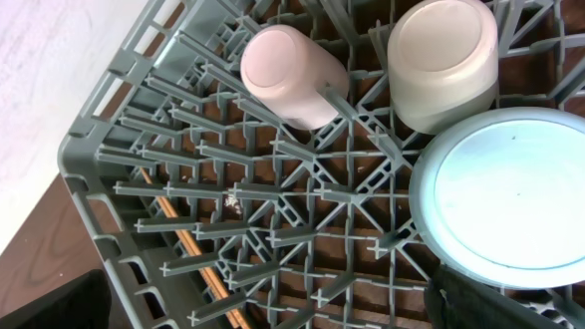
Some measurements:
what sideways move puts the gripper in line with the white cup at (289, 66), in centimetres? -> 1.8 to the right
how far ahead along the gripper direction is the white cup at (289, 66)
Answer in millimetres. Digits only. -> 176
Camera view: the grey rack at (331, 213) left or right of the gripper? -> right
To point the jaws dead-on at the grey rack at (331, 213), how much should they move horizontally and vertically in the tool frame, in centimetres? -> 6.3 to the right / 8.6 down
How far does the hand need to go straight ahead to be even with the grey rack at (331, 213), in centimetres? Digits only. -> 19.1
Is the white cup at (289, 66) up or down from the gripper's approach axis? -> up
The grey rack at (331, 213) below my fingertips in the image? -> no
